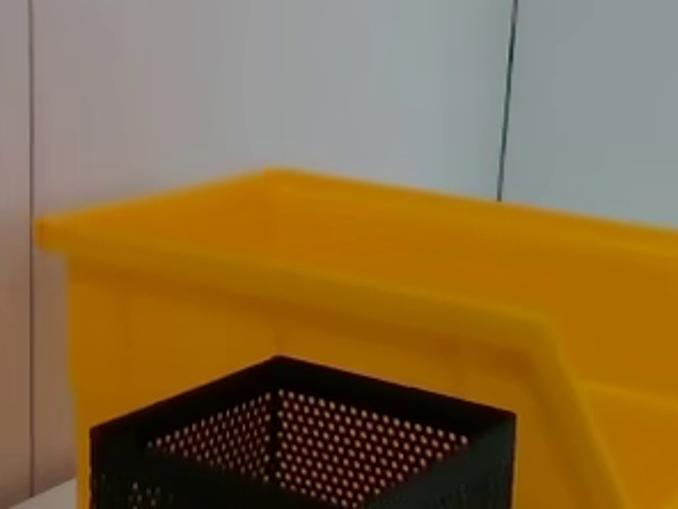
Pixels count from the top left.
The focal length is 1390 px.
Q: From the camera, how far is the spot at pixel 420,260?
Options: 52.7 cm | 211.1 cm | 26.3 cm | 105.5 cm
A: 52.7 cm
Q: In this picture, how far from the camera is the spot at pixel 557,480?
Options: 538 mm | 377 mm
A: 377 mm
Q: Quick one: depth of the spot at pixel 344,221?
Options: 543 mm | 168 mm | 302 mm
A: 543 mm
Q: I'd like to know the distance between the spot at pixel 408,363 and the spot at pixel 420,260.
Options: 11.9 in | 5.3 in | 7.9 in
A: 5.3 in
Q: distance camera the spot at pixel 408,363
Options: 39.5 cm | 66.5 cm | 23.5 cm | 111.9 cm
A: 39.5 cm
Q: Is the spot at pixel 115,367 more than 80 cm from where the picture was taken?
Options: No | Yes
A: No
